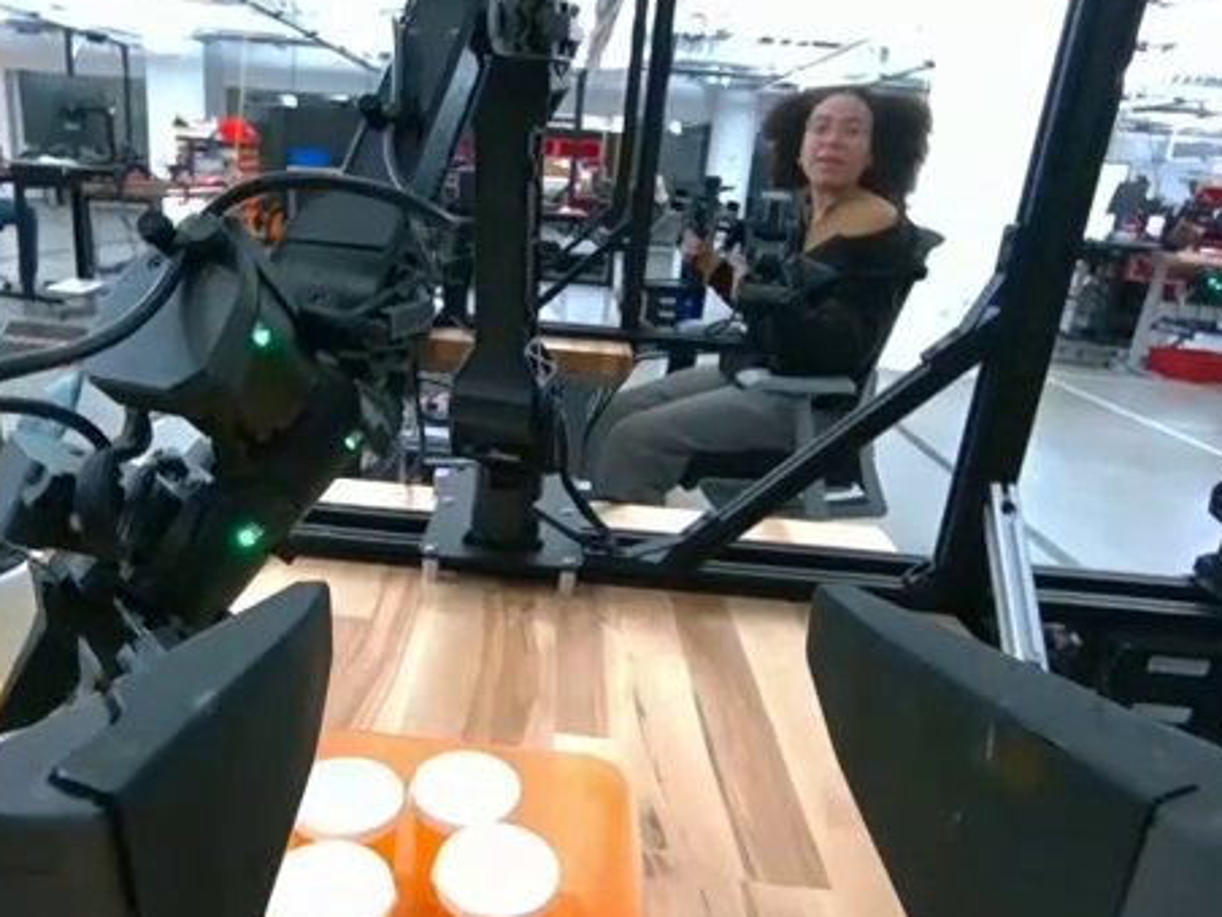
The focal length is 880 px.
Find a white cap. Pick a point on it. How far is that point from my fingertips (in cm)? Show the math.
Where the fingertips would meet: pixel (589, 629), depth ≈ 11.0 cm
White cap: pixel (498, 872), depth ≈ 31.8 cm
Forward = object depth − fingertip depth = 31.8 − 11.0 = 20.8 cm
Right of the fingertips ≈ -1.4 cm
Down from the fingertips ≈ 12.5 cm
Straight-line distance = √(forward² + right² + down²) = √(20.8² + (-1.4)² + 12.5²) = 24.3 cm
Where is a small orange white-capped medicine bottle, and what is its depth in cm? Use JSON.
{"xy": [355, 791], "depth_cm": 35.4}
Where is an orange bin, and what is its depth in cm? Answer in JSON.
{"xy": [577, 807], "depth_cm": 37.2}
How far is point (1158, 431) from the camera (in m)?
4.267
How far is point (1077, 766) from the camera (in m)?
0.064
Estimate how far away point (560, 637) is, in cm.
62.3
